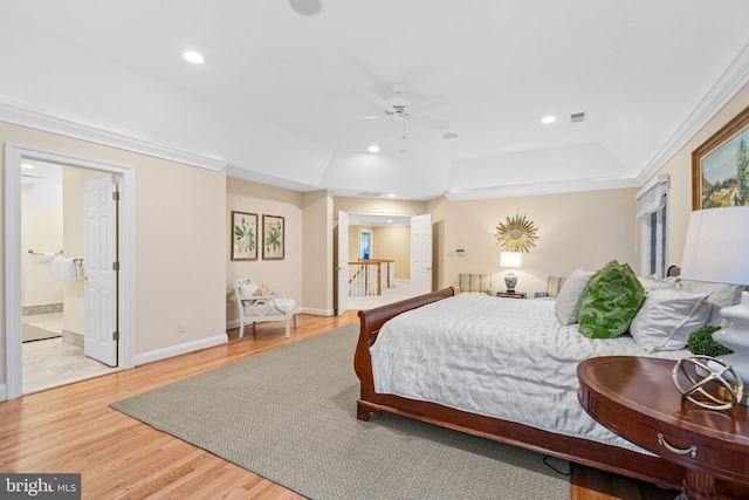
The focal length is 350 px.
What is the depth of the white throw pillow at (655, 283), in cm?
252.1
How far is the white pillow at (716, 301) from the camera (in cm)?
177.8
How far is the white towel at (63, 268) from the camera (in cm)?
418.8
